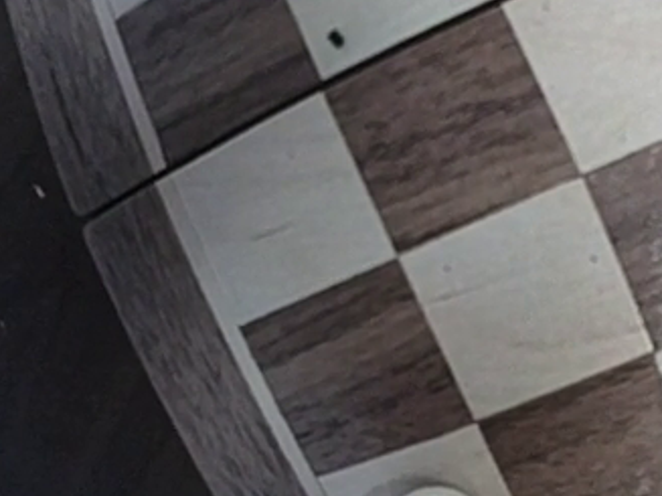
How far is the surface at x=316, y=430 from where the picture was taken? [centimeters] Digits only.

11.4

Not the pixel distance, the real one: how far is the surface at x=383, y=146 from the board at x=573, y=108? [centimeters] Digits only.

2.9

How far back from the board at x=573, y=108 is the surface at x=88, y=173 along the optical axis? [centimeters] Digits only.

2.7

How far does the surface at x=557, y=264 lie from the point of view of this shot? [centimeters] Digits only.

9.8

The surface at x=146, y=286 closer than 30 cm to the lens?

Yes.

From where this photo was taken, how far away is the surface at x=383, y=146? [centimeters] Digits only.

10.3

